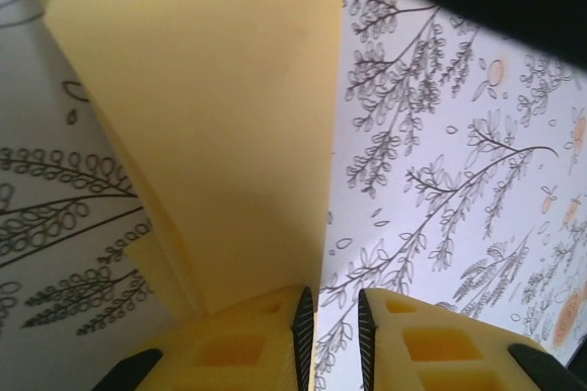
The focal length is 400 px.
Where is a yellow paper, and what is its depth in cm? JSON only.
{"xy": [196, 23], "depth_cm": 6.4}
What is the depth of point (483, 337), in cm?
6.6
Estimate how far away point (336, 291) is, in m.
0.105
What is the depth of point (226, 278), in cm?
8.0
